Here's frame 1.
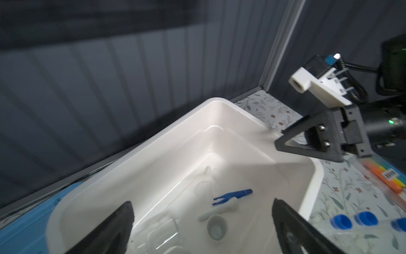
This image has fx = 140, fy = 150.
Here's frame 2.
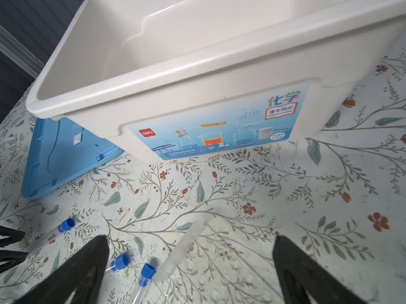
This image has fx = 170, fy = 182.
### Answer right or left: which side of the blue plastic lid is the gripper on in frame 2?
right

